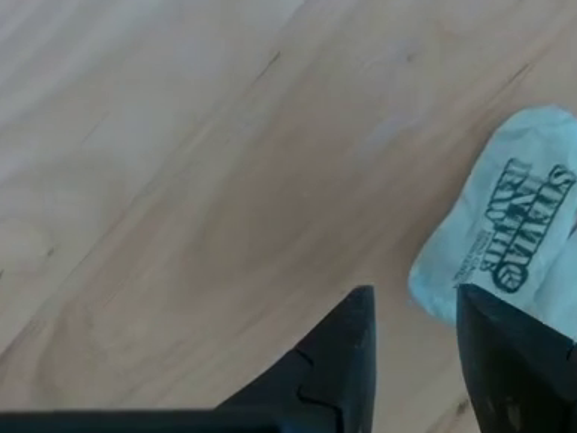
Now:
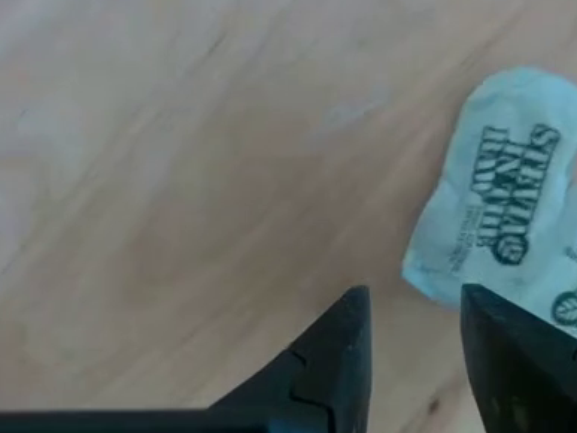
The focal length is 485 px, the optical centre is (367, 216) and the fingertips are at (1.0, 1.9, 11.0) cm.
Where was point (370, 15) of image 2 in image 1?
[415, 37]
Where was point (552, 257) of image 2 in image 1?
out of view
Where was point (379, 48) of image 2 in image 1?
[421, 69]
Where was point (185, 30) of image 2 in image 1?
[246, 48]
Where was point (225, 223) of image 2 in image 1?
[273, 231]
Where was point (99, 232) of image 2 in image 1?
[162, 234]
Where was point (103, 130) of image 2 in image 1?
[168, 141]
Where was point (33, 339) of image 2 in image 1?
[102, 329]
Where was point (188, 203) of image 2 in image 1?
[240, 212]
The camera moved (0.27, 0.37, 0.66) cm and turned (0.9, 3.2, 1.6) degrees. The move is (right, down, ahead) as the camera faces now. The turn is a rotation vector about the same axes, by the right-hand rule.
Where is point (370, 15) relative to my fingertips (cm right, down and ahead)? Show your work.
In image 1: (415, 37)
Lens distortion: small
Corrected for the turn = (415, 37) rotated by (-0.9, -3.2, -1.6) degrees = (383, 45)
Parallax in y = 45 - 15 = 30 px
Pixels from centre = 45 - 216 = -171 px
Depth = (focal length * move down - pixels from centre * move ahead) / parallax = (485 * 0.37 - (-171) * 0.66) / 30 = (179.45 - (-112.86)) / 30 = 292.31 / 30 = 9.7 cm
Right of the camera = (x - centre x) * depth / focal length = (370 - 367) * 9.7 / 485 = 0.1 cm
Down from the camera = (y - centre y) * depth / focal length = (15 - 216) * 9.7 / 485 = -4.0 cm
Offset = (right, down, depth) - fingertips = (0.1, -4.0, 9.7) - (1.0, 1.9, 11.0) = (-0.9, -5.9, -1.3) cm
If I closed now, would that point be between the fingertips? no
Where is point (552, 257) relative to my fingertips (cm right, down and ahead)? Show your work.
In image 1: out of view, so can't triangulate
Estimated depth: about 11.5 cm
Right of the camera = (x - centre x) * depth / focal length = (552 - 367) * 11.5 / 485 = 4.4 cm
Down from the camera = (y - centre y) * depth / focal length = (257 - 216) * 11.5 / 485 = 1.0 cm
Offset = (right, down, depth) - fingertips = (4.4, 1.0, 11.5) - (1.0, 1.9, 11.0) = (3.4, -0.9, 0.5) cm
If I closed now, would that point be between the fingertips? maybe
